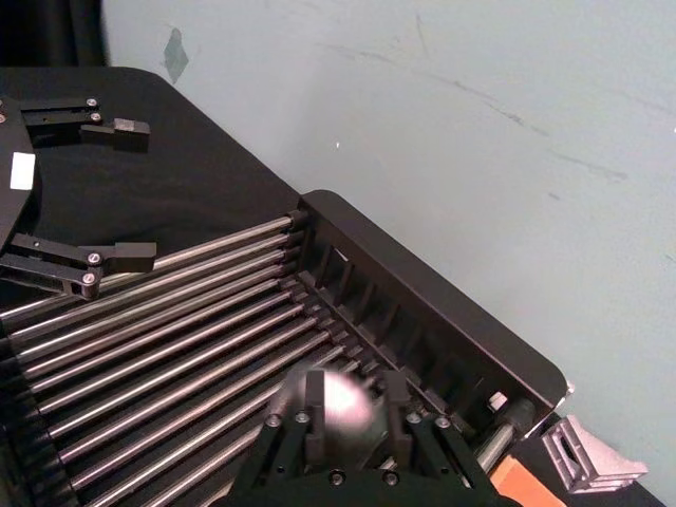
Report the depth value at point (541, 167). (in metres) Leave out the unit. 0.292
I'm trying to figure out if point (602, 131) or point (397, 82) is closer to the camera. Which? point (602, 131)
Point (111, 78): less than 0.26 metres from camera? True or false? false
